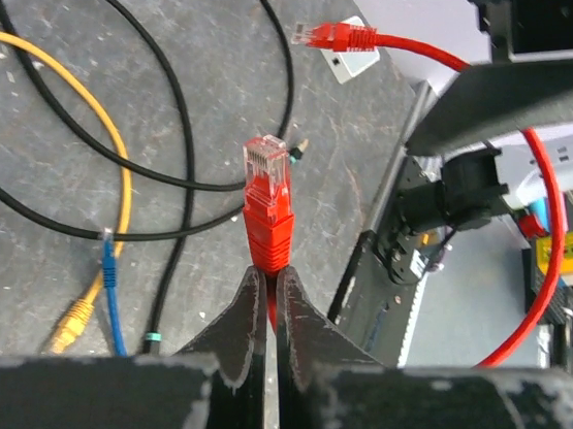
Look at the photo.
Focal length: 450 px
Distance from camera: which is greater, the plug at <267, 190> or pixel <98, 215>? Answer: pixel <98, 215>
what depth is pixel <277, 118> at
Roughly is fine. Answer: around 51 cm
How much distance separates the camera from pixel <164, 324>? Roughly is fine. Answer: around 35 cm
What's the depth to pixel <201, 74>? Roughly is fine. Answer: around 44 cm
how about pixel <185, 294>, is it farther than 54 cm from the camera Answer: no
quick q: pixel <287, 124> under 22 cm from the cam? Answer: no
